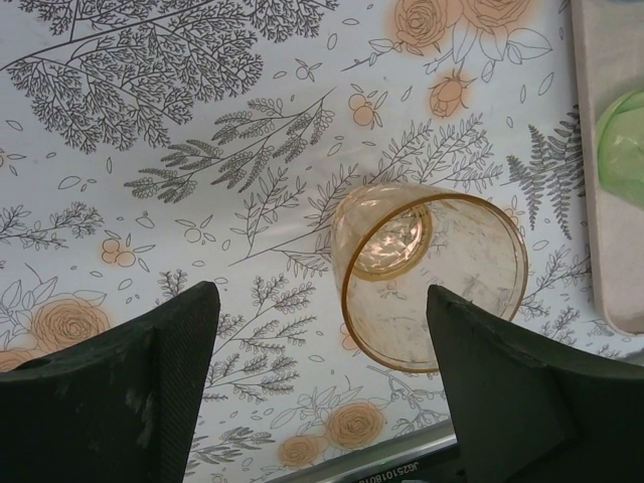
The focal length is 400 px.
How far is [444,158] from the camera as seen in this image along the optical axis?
21.3 cm

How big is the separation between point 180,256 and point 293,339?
0.267 ft

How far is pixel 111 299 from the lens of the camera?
210 mm

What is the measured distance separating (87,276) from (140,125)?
0.276 ft

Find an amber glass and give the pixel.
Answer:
(427, 273)

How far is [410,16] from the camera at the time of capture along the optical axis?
18.8 cm

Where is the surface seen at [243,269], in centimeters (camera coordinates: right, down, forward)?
(-4.1, 1.5, 21.6)

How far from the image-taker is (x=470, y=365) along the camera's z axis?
0.103m

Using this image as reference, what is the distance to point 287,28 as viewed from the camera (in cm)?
18.2

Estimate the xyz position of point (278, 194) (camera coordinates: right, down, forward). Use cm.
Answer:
(-2.1, -2.5, 20.6)

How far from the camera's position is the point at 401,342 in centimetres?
17.2

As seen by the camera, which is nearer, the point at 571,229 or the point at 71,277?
the point at 71,277

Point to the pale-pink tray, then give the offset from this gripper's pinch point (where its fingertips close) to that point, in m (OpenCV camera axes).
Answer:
(604,202), offset (0.170, -0.042, 0.084)

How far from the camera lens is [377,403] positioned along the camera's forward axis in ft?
0.852

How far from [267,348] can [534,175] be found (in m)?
0.185

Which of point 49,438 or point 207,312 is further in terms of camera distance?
point 207,312

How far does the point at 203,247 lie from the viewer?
0.209m

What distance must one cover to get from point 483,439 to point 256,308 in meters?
0.150

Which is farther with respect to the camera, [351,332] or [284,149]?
[284,149]
